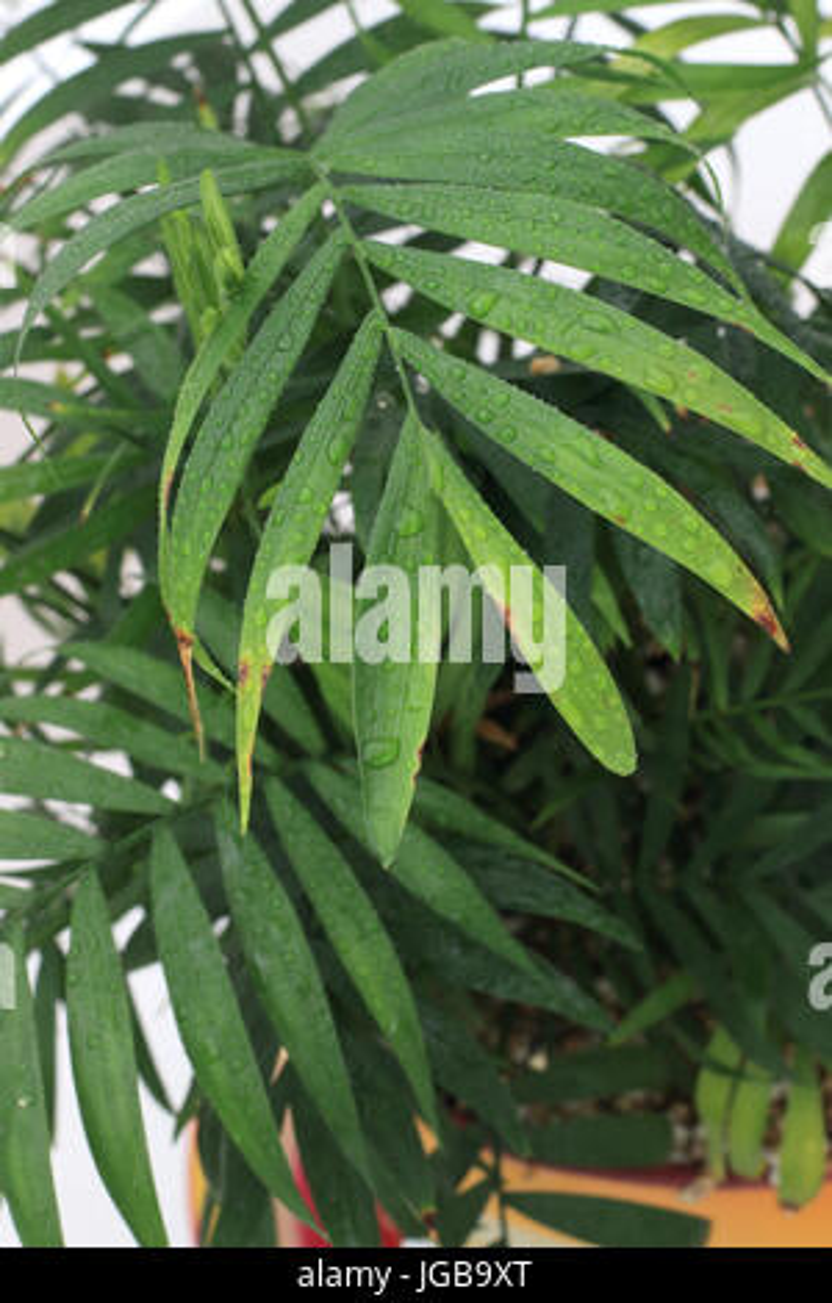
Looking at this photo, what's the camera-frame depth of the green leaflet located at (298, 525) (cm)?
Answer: 45.1
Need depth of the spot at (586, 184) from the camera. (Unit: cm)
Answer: 49.8
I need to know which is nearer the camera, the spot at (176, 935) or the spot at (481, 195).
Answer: spot at (481, 195)
